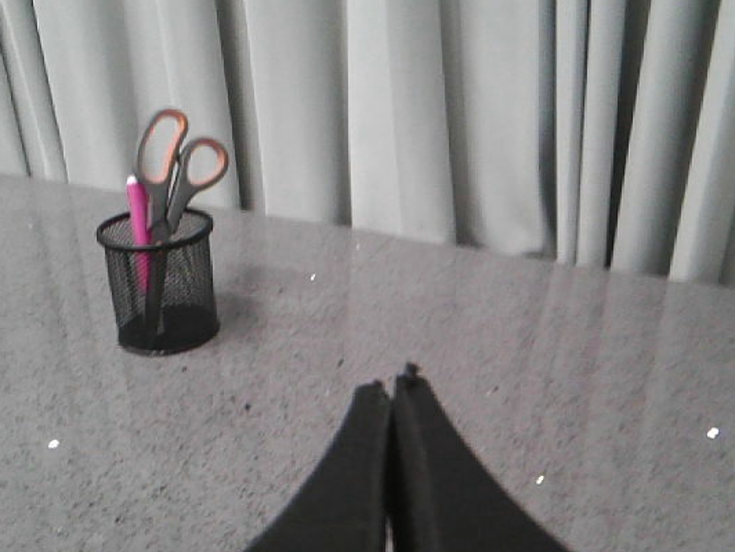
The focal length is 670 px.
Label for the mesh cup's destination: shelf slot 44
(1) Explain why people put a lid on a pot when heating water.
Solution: A lid traps heat, so the water boils faster.
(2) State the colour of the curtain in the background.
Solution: The curtain is light grey.
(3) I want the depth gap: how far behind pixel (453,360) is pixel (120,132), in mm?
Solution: It's 337 mm farther away.
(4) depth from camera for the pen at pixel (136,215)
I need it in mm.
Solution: It's roughly 573 mm from the lens.
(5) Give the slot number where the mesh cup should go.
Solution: The mesh cup should go in slot 44.
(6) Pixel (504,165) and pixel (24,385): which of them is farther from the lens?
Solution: Pixel (504,165), by depth.
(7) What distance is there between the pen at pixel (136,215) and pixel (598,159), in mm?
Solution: The distance is about 446 mm.
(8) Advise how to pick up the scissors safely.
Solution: Grip the handles, blades pointing down.
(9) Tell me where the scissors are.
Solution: The scissors are in the black mesh cup, next to a pink pen.
